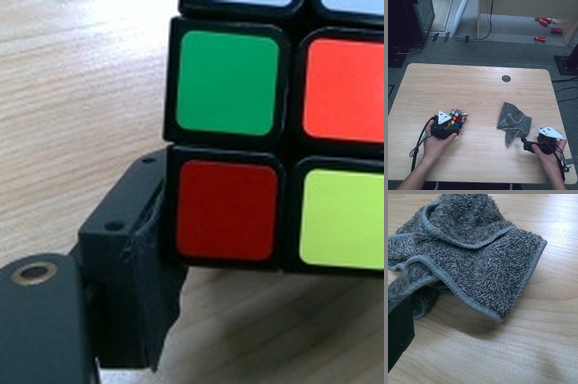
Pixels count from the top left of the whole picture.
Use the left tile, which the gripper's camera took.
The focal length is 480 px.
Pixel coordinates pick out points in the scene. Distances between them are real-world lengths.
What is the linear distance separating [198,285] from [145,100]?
2.43 inches

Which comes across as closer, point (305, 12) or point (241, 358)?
point (305, 12)

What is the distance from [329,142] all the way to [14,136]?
0.340ft

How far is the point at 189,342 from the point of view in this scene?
0.371 feet

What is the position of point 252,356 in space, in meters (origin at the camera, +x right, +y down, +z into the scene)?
(0.014, 0.037, 0.110)

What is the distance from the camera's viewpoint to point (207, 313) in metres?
0.12

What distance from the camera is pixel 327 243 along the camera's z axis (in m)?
0.07

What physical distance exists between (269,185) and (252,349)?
5.2 cm

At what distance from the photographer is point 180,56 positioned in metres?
0.08

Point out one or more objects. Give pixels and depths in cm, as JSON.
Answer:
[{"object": "cube", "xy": [358, 89], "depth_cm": 7.0}]

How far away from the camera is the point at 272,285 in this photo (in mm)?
118

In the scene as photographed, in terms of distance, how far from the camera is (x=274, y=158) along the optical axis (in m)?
0.07

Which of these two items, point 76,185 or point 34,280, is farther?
point 76,185

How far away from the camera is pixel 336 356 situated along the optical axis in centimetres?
10.8

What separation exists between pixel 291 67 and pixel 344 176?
19 millimetres

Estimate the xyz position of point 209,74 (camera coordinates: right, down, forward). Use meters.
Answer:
(0.003, -0.018, 0.075)

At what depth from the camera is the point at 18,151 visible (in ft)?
0.47

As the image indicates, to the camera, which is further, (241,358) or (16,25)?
(16,25)
